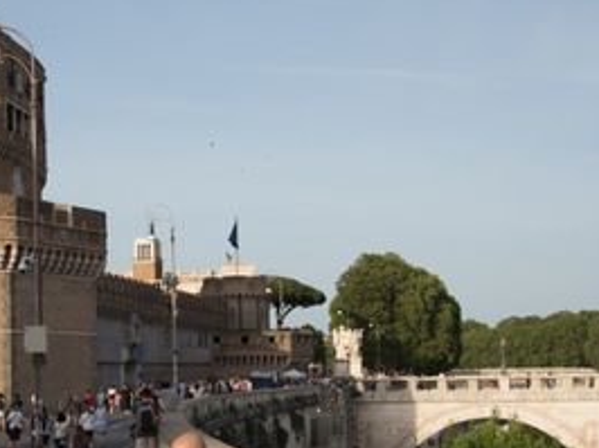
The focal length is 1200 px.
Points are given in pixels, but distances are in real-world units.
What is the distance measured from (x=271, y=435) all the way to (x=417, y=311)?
4429 centimetres

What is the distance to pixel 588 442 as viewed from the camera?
51.0m

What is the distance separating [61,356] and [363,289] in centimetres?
4385

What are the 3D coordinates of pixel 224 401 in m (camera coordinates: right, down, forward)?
(-1.95, 4.63, 31.19)

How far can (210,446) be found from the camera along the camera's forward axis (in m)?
12.5

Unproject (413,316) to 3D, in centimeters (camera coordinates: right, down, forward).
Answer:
(740, 612, 8037)

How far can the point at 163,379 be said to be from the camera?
205 ft

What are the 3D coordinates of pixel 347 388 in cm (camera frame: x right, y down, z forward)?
(211, 716, 5267)

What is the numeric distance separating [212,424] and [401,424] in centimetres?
2690

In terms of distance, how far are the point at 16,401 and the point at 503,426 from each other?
2691 cm

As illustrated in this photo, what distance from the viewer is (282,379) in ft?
174

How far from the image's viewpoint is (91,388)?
39477mm

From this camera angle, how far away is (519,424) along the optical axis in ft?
168

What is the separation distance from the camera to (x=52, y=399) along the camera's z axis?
37.6 m

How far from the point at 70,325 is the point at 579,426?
76.3 ft

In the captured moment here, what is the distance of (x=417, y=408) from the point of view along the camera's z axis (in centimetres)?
5251

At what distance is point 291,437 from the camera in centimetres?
4085

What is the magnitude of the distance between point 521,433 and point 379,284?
3523 centimetres
